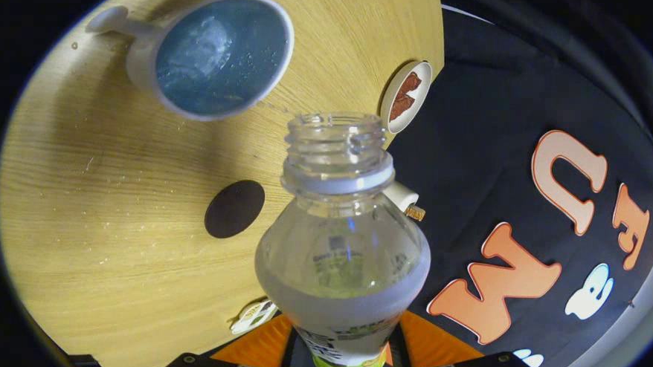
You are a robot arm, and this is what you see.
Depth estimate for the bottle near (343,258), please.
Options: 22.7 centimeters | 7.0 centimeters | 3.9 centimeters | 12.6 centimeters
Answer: 7.0 centimeters
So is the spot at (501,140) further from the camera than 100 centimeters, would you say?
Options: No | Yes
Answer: No
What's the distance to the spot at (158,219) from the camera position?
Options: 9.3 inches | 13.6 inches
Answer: 9.3 inches
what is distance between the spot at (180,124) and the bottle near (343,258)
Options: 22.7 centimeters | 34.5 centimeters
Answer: 22.7 centimeters
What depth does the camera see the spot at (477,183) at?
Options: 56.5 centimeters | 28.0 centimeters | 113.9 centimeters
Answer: 56.5 centimeters
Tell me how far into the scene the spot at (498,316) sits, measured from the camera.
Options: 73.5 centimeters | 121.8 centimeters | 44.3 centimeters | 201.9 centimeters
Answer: 44.3 centimeters
